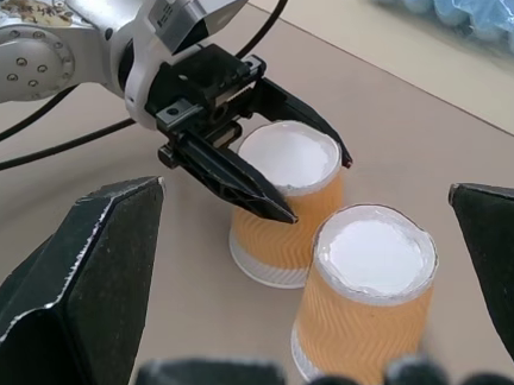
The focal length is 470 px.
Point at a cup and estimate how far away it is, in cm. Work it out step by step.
Pixel: (299, 158)
Opposite edges: (279, 286), (296, 122)
Size in pixels = √((296 − 279)² + (286 − 122)²) = 165 px
Real size ≈ 9.5 cm
Depth = focal length × real size ÷ size in pixels = 470 × 9.5 ÷ 165 = 27.1 cm
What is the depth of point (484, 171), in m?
0.349
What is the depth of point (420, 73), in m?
0.456
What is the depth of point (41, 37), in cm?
26.3
